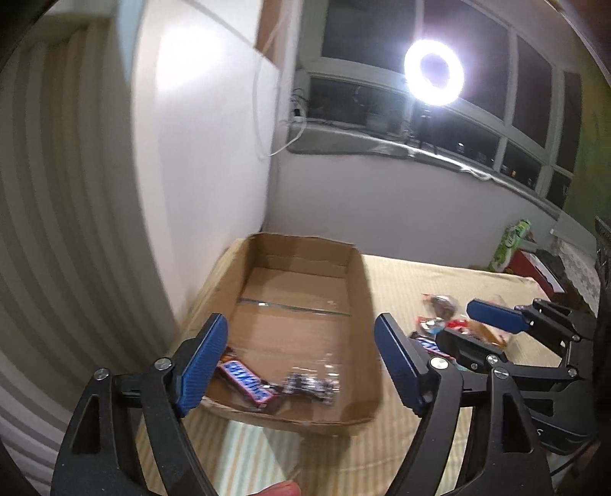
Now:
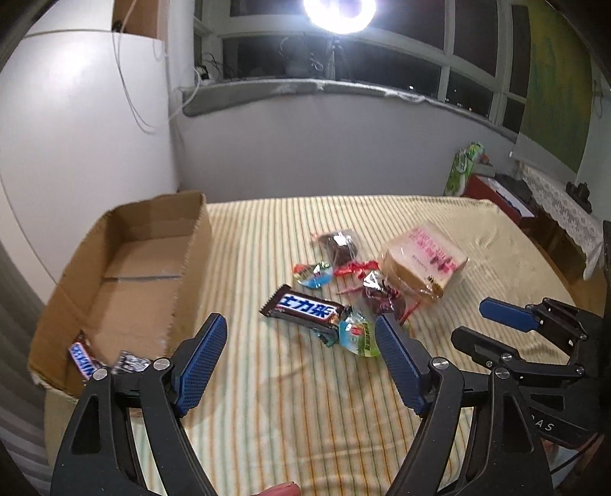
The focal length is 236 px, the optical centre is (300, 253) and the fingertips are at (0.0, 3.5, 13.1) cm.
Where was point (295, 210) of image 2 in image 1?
[407, 272]
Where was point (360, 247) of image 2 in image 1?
[454, 308]
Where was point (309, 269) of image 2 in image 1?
[430, 321]
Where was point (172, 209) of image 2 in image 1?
[318, 251]
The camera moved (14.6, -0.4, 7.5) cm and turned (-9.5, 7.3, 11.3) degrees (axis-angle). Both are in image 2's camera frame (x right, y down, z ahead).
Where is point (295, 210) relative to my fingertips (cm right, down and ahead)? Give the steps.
In image 1: (407, 272)
Lens distortion: too large to triangulate
Depth ~ 34.5 cm
Right of the camera = (x - centre x) * depth / focal length = (295 - 300) * 34.5 / 236 = -0.7 cm
Down from the camera = (y - centre y) * depth / focal length = (210 - 253) * 34.5 / 236 = -6.3 cm
From the fingertips = (right, down, depth) - fingertips = (-0.7, -6.3, 34.5) - (0.0, 3.5, 13.1) = (-0.7, -9.8, 21.4) cm
Would the fingertips close on that exact spot? no
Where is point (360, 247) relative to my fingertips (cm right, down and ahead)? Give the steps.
In image 1: (454, 308)
Lens distortion: too large to triangulate
Depth ~ 29.1 cm
Right of the camera ~ 7.6 cm
Down from the camera ~ -0.8 cm
From the fingertips = (right, down, depth) - fingertips = (7.6, -0.8, 29.1) - (0.0, 3.5, 13.1) = (7.6, -4.3, 16.0) cm
Would the fingertips close on that exact spot? no
